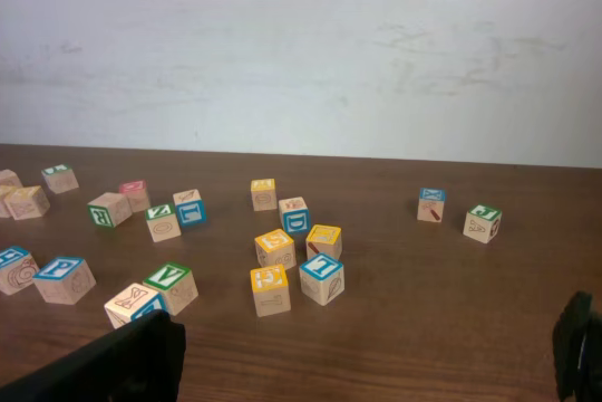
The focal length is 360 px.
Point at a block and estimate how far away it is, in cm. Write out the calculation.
Position in the image: (65, 280)
Edges: (51, 262), (78, 299)
Span in pixels = sqrt((78 - 51)**2 + (299 - 262)**2) = 46 px
Actual span ~ 4.2 cm
Distance = focal length * actual span / span in pixels = 360 * 4.2 / 46 = 32.9 cm
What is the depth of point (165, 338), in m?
0.086
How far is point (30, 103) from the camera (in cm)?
65.7
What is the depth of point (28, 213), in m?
0.462
